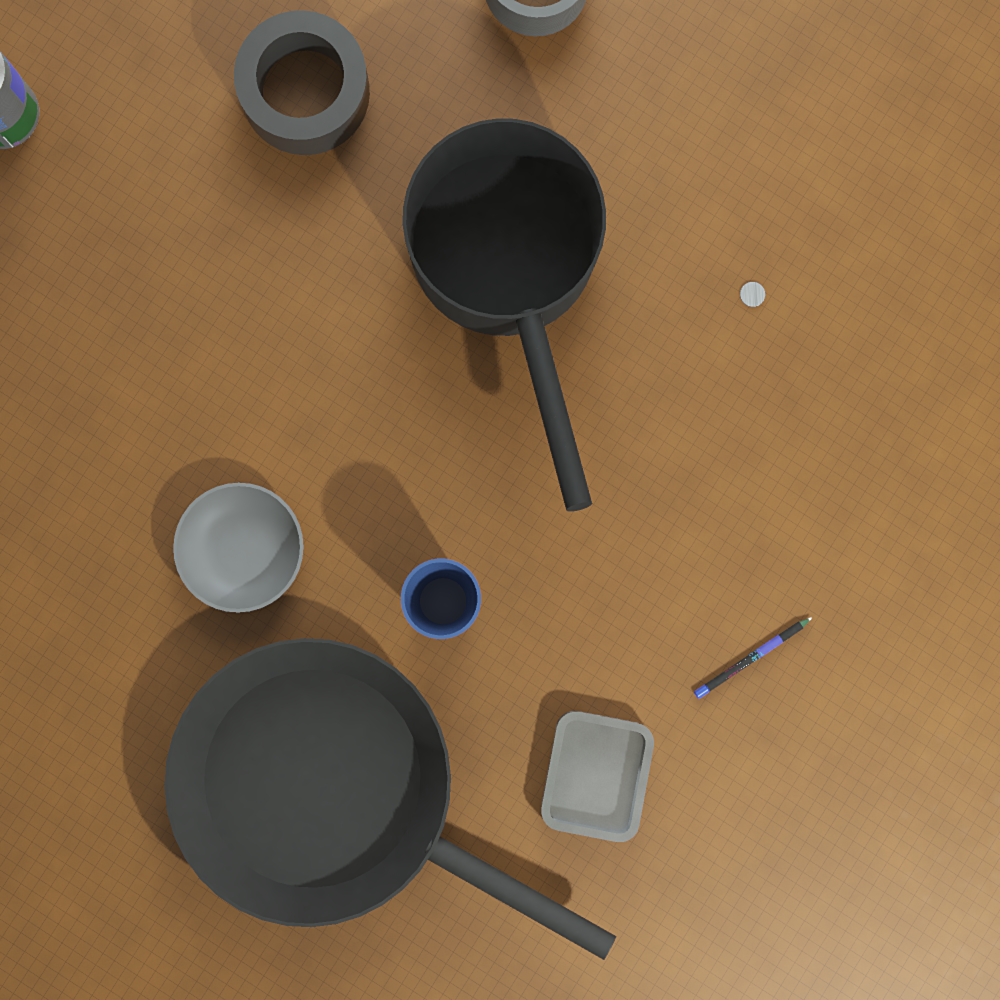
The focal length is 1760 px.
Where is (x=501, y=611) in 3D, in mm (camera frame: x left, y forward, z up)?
(-1, 1534, -97)

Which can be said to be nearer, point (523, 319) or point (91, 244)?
point (523, 319)

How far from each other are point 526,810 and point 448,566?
0.753 ft

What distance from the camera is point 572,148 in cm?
147.1

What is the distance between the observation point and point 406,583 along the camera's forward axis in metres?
1.45

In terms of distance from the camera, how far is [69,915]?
4.949ft

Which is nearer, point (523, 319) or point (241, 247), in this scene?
point (523, 319)

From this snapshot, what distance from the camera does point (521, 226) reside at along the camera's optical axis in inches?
61.34

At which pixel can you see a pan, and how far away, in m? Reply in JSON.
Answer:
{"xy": [324, 791], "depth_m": 1.516}

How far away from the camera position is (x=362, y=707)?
4.993 ft

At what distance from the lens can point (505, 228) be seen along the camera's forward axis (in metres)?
1.56

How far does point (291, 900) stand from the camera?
1491 mm

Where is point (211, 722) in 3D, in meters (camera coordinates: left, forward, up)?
(0.247, 1.510, -0.191)

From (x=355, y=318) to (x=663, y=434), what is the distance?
0.952 feet

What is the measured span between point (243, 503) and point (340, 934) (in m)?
0.38

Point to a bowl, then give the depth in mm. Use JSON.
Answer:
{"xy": [238, 547], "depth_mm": 1532}

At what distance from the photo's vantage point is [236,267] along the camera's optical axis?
5.106 ft

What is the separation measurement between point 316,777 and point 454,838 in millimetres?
130
